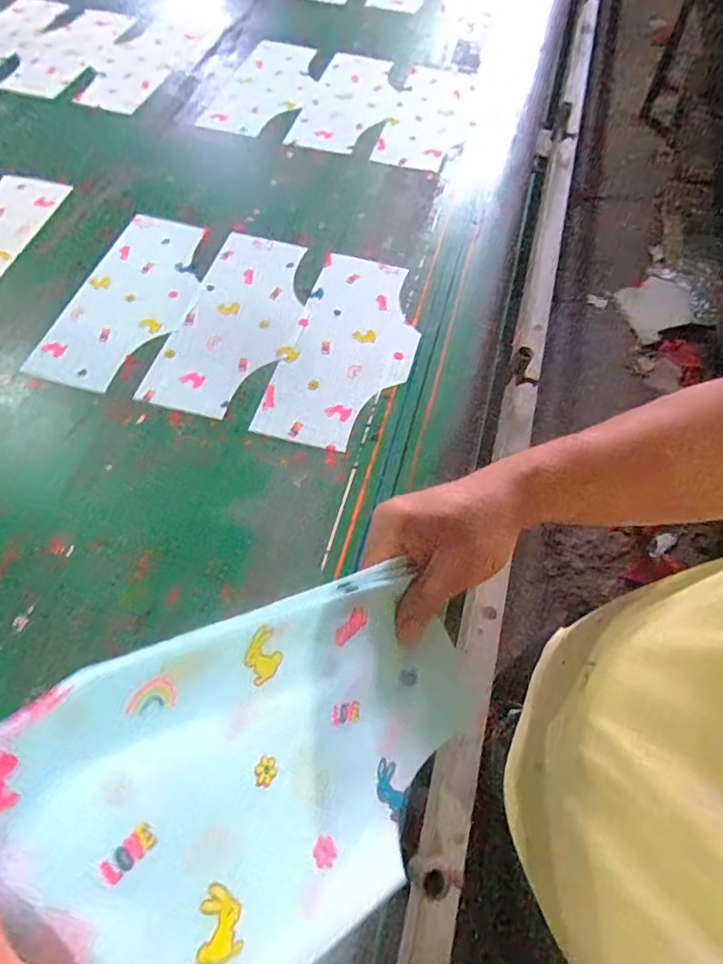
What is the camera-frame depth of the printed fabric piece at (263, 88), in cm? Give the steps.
Opposite edges: (197, 125), (316, 50)
True size parallel to the image plane ~ 25.1 cm
Apparent size = sqrt((316 - 197)**2 + (125 - 50)**2) = 141 px
Focal length ~ 550 px
Distance from the camera = focal length * true size / apparent size = 550 * 25.1 / 141 = 97.9 cm
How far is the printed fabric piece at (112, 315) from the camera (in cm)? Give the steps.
Opposite edges: (191, 226), (68, 386)
True size parallel to the image plane ~ 26.8 cm
Apparent size = sqrt((191 - 68)**2 + (386 - 226)**2) = 202 px
Distance from the camera = focal length * true size / apparent size = 550 * 26.8 / 202 = 73.0 cm
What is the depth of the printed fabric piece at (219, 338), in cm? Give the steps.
Opposite edges: (286, 243), (185, 412)
True size parallel to the image plane ~ 25.6 cm
Apparent size = sqrt((286 - 185)**2 + (412 - 243)**2) = 197 px
Distance from the camera = focal length * true size / apparent size = 550 * 25.6 / 197 = 71.5 cm
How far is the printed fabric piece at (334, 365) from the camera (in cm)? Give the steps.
Opposite edges: (391, 266), (307, 445)
True size parallel to the image plane ~ 25.0 cm
Apparent size = sqrt((391 - 307)**2 + (445 - 266)**2) = 198 px
Distance from the camera = focal length * true size / apparent size = 550 * 25.0 / 198 = 69.4 cm
